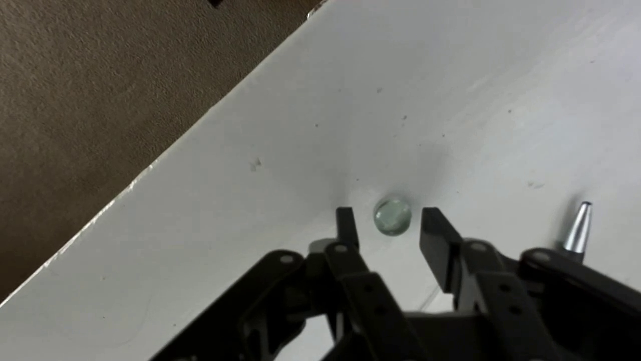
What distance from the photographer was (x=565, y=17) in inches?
6.07

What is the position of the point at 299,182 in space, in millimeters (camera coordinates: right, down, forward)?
(-11, 0, 177)

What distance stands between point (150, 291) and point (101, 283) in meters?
0.026

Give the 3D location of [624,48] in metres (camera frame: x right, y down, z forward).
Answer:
(0.129, -0.058, 0.158)

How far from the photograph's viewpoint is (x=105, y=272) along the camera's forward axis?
0.193m

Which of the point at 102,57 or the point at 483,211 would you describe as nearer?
the point at 483,211

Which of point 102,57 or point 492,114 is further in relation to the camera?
point 102,57

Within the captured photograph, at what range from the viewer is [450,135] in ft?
0.558

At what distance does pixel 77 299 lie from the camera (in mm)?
198

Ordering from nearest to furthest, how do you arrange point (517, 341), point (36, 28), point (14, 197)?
point (517, 341), point (36, 28), point (14, 197)

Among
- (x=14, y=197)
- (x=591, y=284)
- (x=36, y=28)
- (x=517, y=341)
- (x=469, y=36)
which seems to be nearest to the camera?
(x=517, y=341)

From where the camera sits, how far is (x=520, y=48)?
0.158m

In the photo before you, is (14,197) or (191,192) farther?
(14,197)

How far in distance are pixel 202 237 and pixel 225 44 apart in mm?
917

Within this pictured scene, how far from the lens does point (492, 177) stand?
6.94 inches

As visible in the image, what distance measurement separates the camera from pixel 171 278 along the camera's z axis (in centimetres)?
19.4

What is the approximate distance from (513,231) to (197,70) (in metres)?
0.997

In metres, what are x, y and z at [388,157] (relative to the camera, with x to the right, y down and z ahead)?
(0.031, -0.012, 0.173)

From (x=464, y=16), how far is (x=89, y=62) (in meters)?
1.118

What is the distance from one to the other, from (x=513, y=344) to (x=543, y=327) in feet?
0.040

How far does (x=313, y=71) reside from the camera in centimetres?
16.1

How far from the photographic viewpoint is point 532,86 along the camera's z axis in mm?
163

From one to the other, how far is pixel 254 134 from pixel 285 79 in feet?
0.094
